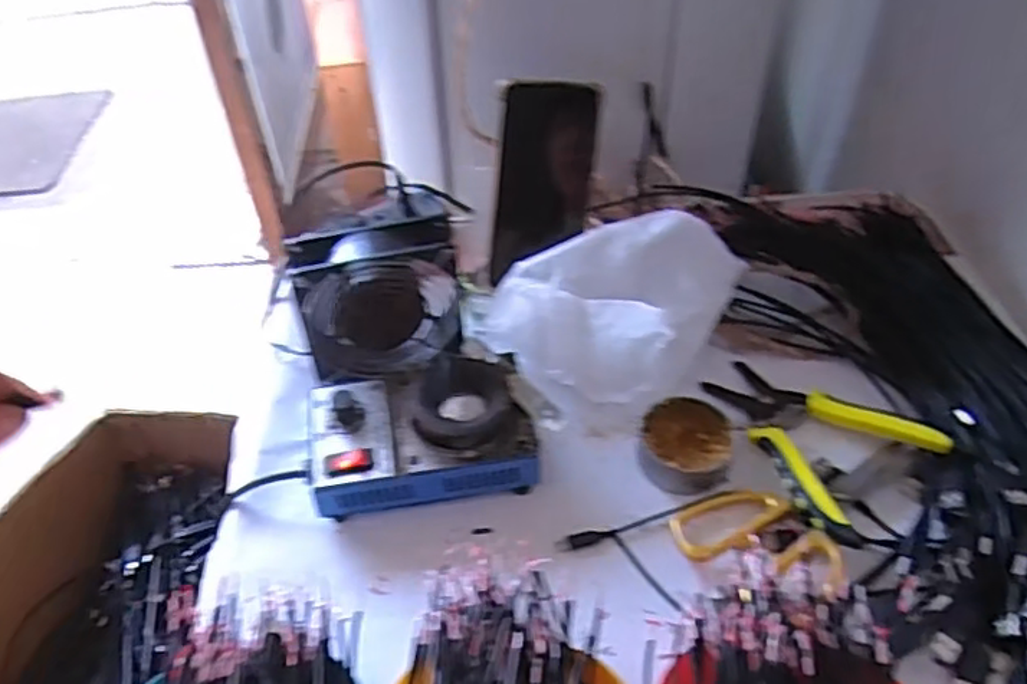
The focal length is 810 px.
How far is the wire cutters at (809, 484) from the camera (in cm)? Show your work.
Edge pixels: (701, 383), (867, 540)
True size ≈ 15.4 cm
Size in the image = √((867 − 701)² + (540 − 383)²) = 228 px
Distance = focal length × true size ÷ size in the image = 810 × 15.4 ÷ 228 = 54.7 cm
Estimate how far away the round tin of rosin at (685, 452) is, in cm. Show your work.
Edge pixels: (685, 396), (685, 495)
True size ≈ 6.7 cm
Size in the image = 495 − 396 = 99 px
Distance = focal length × true size ÷ size in the image = 810 × 6.7 ÷ 99 = 54.8 cm
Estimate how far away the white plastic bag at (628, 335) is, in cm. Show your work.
Edge pixels: (703, 220), (536, 389)
True size ≈ 17.6 cm
Size in the image = √((703 − 536)² + (389 − 220)²) = 238 px
Distance = focal length × true size ÷ size in the image = 810 × 17.6 ÷ 238 = 59.9 cm
